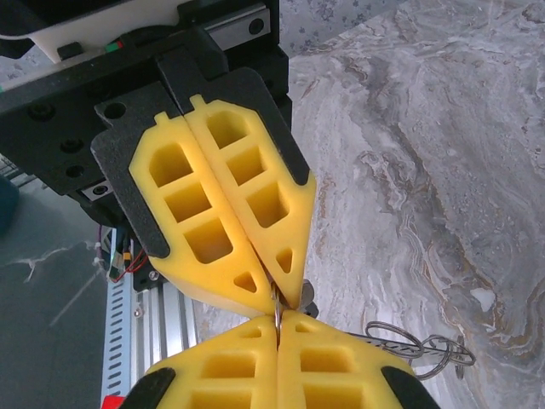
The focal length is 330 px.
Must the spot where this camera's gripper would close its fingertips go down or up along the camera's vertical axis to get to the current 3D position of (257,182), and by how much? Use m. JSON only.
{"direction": "up", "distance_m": 0.042}

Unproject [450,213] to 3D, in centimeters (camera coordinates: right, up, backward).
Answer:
(19.3, -0.9, -36.1)

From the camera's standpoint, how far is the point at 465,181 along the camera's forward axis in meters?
0.375

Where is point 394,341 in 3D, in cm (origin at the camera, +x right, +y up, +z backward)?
(10.9, -12.3, -29.7)

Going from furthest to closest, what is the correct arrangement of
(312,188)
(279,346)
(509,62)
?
(509,62) > (312,188) > (279,346)

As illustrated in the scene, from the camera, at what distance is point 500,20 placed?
49.9 centimetres

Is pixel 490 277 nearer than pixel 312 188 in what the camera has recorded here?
No

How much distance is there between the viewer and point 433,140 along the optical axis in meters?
0.421

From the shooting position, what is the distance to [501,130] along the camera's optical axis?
15.53 inches

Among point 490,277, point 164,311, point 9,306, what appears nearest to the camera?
point 490,277

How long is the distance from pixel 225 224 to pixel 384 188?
1.152 ft

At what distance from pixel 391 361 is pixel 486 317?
0.964 feet

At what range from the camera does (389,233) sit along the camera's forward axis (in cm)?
37.3

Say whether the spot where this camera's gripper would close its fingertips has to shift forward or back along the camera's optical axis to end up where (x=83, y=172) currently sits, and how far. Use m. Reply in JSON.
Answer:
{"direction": "forward", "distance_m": 0.027}

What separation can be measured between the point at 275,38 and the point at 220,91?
5.1cm

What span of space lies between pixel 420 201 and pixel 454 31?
0.329m

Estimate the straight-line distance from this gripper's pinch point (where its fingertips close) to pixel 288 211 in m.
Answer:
0.034

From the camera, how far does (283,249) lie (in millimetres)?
92

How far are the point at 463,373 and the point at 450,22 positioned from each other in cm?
52.6

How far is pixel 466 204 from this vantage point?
35.9cm

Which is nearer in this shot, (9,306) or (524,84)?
(524,84)

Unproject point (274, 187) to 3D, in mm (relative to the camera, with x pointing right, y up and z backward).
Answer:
(0, 5, -96)

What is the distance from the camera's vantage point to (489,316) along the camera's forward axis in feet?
0.969

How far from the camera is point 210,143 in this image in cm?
9.3

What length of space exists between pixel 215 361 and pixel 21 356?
0.541 m

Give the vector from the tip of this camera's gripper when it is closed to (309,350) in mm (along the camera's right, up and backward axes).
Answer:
(7, 4, 22)

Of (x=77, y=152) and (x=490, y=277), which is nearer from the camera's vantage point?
(x=77, y=152)
